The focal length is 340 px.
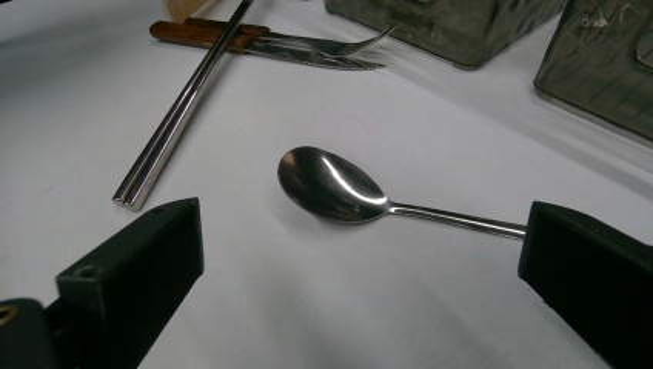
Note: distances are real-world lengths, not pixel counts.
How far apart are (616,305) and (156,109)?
0.243 m

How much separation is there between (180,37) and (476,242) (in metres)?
0.262

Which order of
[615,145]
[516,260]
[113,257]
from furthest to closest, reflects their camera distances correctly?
[615,145], [516,260], [113,257]

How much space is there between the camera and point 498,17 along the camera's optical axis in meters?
0.191

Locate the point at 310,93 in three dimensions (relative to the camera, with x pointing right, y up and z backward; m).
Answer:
(-0.010, 0.058, -0.211)

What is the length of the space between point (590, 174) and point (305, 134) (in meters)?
0.135

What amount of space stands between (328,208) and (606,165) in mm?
124

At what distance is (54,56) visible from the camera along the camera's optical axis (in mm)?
298

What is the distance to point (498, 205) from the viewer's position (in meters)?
0.141

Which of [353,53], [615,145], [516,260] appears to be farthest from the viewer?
[353,53]

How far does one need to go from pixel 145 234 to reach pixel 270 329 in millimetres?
71

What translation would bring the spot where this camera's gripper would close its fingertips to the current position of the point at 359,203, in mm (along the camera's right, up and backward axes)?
(6, -2, -33)

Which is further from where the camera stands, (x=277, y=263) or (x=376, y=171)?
(x=376, y=171)

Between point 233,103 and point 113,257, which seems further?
point 233,103

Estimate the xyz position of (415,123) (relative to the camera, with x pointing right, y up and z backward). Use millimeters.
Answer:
(48, 33, -180)

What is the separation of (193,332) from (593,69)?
214 millimetres

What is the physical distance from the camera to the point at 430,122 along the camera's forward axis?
179 mm

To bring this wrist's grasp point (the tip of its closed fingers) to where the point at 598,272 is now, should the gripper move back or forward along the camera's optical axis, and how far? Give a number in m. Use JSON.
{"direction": "back", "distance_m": 0.044}

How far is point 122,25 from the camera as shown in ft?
1.060

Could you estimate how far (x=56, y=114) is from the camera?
0.237 meters

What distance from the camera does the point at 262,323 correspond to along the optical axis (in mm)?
124

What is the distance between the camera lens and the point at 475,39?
197 mm

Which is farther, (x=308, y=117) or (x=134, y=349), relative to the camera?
(x=308, y=117)

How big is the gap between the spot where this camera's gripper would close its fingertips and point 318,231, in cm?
3.8

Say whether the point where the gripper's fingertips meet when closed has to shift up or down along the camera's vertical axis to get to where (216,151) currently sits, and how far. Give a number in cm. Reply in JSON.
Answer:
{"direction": "up", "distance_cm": 2.5}

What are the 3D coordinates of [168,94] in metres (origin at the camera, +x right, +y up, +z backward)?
(-0.110, 0.063, -0.233)

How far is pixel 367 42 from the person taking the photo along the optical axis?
0.764ft
